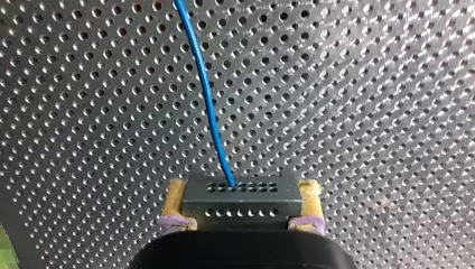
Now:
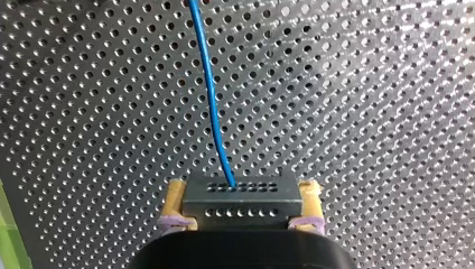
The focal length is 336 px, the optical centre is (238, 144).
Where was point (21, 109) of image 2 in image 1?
out of view
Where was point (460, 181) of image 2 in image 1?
[455, 178]
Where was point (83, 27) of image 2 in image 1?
out of view
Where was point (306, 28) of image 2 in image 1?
out of view
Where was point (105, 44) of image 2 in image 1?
out of view
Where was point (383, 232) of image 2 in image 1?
[371, 229]
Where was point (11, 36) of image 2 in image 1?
out of view
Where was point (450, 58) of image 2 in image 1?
out of view
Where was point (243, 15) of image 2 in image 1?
out of view
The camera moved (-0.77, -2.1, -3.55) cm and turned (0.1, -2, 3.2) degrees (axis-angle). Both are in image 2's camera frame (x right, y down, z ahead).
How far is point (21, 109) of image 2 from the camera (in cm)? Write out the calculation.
In image 1: out of view, so can't triangulate
Depth ~ 39.5 cm
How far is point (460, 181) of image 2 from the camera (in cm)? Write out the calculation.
In image 1: (455, 178)
Lens distortion: small
With the camera's turn undone = (455, 178) rotated by (-0.1, 2, -3.2) degrees = (474, 167)
Shift in x = 474 - 460 = 14 px
Pixels from centre = 474 - 238 = 236 px
Depth = (focal length * move right - pixels from centre * move ahead) / shift = (336 * (-0.77) - 236 * (-3.55)) / 14 = (-258.72 - (-837.8)) / 14 = 579.08 / 14 = 41.4 cm
